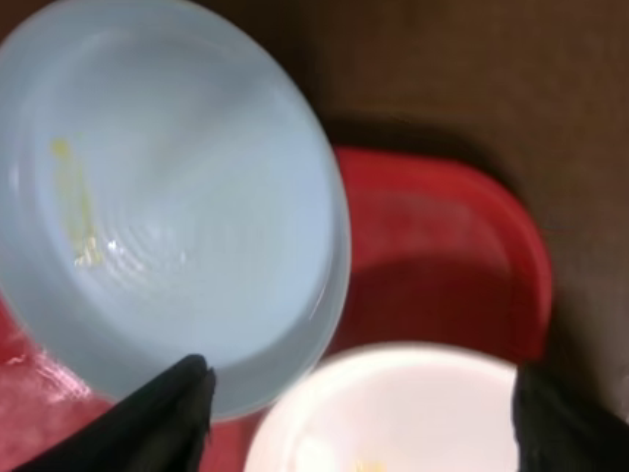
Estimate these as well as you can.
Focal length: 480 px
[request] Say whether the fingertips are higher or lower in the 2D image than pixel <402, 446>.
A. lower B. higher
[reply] B. higher
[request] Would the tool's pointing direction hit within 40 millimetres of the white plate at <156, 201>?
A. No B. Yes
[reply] A. No
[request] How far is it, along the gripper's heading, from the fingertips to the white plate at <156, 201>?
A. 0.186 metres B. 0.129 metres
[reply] B. 0.129 metres
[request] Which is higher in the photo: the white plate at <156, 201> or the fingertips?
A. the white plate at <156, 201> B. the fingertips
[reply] A. the white plate at <156, 201>
